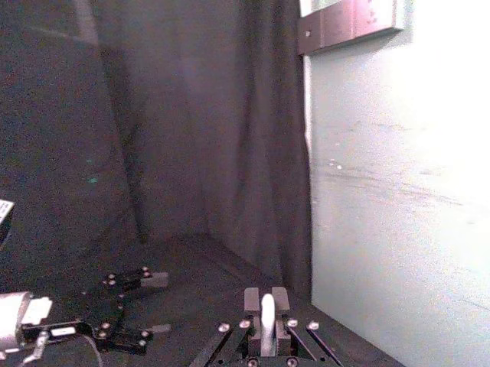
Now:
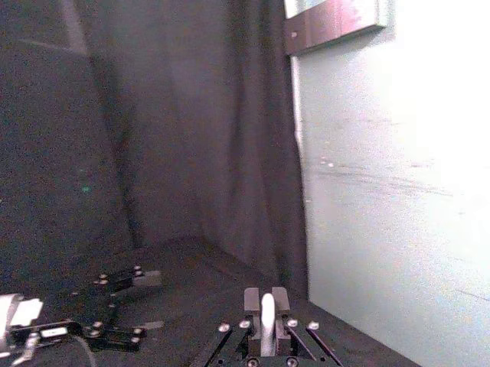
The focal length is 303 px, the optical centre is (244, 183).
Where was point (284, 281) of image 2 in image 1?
[287, 282]
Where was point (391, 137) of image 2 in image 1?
[402, 142]
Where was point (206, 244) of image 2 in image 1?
[211, 241]
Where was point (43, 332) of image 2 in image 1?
[52, 331]
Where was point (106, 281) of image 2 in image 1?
[115, 282]
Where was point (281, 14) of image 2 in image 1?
[295, 12]
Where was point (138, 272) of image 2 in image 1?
[146, 273]
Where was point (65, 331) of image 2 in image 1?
[74, 331]
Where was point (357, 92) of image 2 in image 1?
[369, 95]
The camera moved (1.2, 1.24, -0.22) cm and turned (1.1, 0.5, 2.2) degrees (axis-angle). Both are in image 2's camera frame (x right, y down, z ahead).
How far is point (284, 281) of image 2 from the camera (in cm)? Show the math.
Match in image 1: (287, 282)
Lens distortion: small
With the camera's turn undone = (287, 282) rotated by (-1.1, -0.5, -2.2) degrees = (288, 287)
Disparity in y = 287 - 281 = 6 px, too small to triangulate
Depth by eye ≈ 91.8 cm
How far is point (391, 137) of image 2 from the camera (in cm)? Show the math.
Match in image 1: (402, 142)
Lens distortion: small
With the camera's turn undone = (402, 142) rotated by (-1.1, -0.5, -2.2) degrees = (397, 142)
Disparity in x = 397 - 391 = 6 px, too small to triangulate
Depth by eye ≈ 64.7 cm
